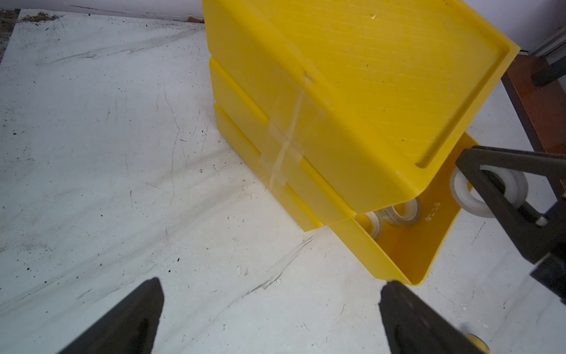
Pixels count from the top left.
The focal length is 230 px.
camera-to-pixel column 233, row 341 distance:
29 centimetres
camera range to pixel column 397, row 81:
16 centimetres
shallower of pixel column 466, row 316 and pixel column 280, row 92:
pixel column 280, row 92
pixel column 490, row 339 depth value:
36 centimetres
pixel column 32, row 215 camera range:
28 centimetres
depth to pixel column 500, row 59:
19 centimetres
